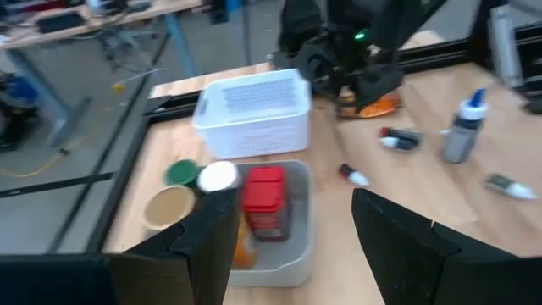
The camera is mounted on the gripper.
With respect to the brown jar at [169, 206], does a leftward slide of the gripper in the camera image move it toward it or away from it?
Toward it
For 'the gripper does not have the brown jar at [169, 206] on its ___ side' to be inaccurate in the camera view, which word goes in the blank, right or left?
Left
